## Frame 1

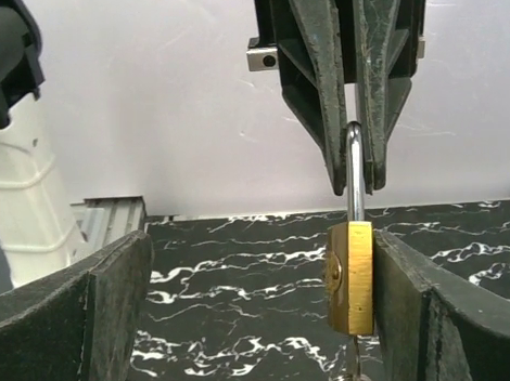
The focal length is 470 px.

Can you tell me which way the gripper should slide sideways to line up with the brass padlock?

right

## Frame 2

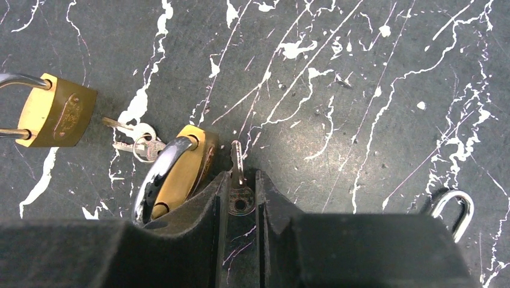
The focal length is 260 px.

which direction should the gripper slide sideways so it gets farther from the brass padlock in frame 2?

right

